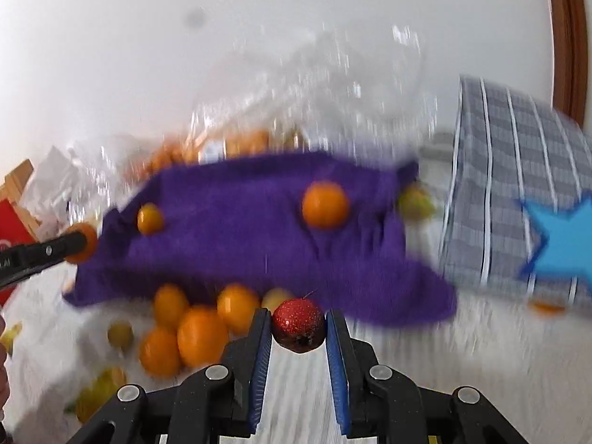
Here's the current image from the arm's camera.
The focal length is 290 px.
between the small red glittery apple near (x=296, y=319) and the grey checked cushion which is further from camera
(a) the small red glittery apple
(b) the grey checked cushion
(b) the grey checked cushion
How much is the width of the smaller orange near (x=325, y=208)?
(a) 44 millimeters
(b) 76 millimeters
(a) 44 millimeters
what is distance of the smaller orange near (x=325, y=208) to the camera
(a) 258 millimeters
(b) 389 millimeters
(a) 258 millimeters
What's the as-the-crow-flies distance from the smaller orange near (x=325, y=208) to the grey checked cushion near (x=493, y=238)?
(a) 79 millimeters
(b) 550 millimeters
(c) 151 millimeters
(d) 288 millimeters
(c) 151 millimeters
